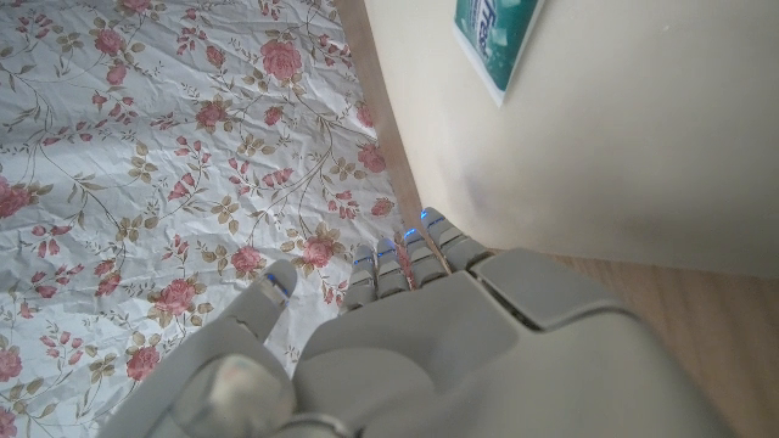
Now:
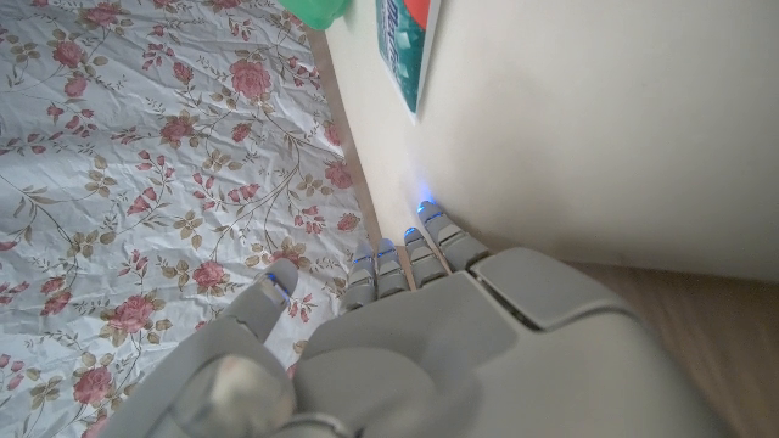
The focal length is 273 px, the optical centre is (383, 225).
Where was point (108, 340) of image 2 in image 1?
[156, 321]
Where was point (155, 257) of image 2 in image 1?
[195, 242]
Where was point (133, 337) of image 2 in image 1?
[177, 319]
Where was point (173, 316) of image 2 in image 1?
[214, 300]
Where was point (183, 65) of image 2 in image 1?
[215, 48]
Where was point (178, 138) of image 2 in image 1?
[213, 123]
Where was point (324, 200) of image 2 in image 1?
[357, 184]
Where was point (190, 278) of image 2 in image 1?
[228, 262]
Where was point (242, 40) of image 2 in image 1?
[272, 20]
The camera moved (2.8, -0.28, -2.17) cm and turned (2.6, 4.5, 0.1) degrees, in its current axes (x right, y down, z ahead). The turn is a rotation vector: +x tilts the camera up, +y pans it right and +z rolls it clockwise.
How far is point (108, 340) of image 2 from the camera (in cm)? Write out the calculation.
Same point in image 1: (156, 321)
Lens distortion: small, but non-square pixels can throw off triangulation
Estimated depth ~ 43.0 cm
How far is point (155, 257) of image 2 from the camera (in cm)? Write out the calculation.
Same point in image 1: (195, 242)
Lens distortion: small
Without the rotation = (195, 242) rotated by (-2.6, -4.5, -0.1) degrees = (161, 256)
Shift in x = 161 - 155 = 6 px, too small to triangulate
Estimated depth ~ 47.9 cm
